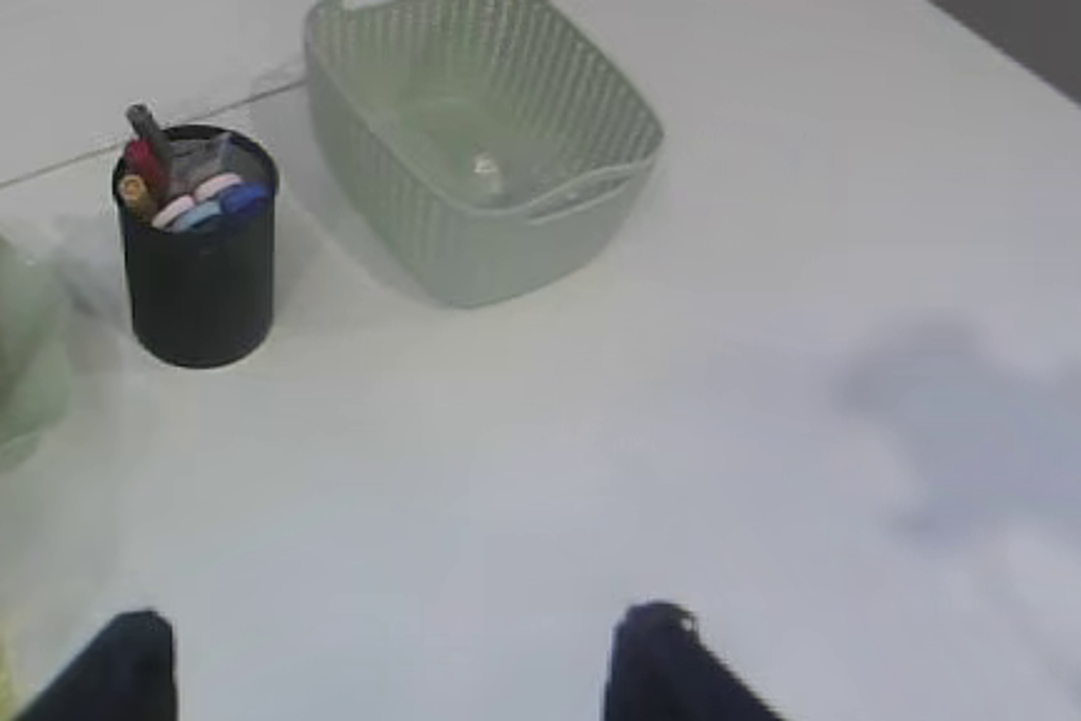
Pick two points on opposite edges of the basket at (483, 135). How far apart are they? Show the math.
Real span ≈ 17.3 cm
Edge pixels: (361, 208), (579, 29)
Span in the image = √((579 - 361)² + (208 - 29)²) = 282 px
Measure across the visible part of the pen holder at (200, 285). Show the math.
Real span ≈ 7.7 cm
Edge pixels: (125, 266), (273, 242)
Span in the image = √((273 - 125)² + (266 - 242)²) = 150 px
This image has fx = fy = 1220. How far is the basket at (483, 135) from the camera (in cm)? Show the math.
Depth = focal length · real span / span in the image = 1220 · 17.3 / 282 = 74.8 cm
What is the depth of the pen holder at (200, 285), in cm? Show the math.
Depth = focal length · real span / span in the image = 1220 · 7.7 / 150 = 62.6 cm
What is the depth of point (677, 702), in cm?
9.7
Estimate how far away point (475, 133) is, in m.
0.807
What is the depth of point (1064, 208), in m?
0.801
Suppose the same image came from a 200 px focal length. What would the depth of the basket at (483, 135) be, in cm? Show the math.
Depth = focal length · real span / span in the image = 200 · 17.3 / 282 = 12.3 cm
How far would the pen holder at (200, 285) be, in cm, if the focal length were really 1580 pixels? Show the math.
Depth = focal length · real span / span in the image = 1580 · 7.7 / 150 = 81.1 cm
